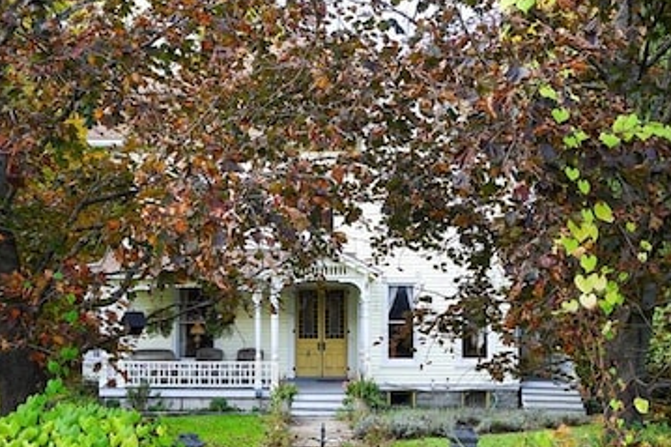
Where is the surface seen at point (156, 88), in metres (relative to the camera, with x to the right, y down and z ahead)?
(-1.38, -1.02, 6.11)

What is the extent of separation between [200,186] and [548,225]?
6.04 feet

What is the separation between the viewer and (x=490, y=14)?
5502 mm

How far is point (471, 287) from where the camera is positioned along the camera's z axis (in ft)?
23.6

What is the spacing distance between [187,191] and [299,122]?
5.16 feet

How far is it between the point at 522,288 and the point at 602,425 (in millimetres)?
995

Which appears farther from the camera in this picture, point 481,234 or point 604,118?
point 481,234

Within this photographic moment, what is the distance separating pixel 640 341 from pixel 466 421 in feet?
34.6

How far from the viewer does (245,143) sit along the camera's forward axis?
17.3 feet

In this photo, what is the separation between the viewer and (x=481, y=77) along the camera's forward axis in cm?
420

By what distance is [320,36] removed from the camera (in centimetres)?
573

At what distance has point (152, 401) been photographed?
59.3 ft

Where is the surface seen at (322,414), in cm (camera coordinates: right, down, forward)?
(-31, 449, 1831)

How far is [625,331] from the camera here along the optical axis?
5690 millimetres

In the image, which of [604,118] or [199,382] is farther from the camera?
[199,382]

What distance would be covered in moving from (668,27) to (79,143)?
4.48m

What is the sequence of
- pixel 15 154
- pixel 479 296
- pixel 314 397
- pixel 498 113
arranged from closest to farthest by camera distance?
pixel 498 113
pixel 15 154
pixel 479 296
pixel 314 397

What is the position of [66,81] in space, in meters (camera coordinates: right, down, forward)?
(-1.75, -0.92, 5.17)

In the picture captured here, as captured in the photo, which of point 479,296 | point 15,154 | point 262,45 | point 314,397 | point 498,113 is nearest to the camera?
point 498,113

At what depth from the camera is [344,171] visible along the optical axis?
5.13 meters

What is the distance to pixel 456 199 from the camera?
5.99 m

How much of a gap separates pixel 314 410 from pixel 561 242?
15331 mm
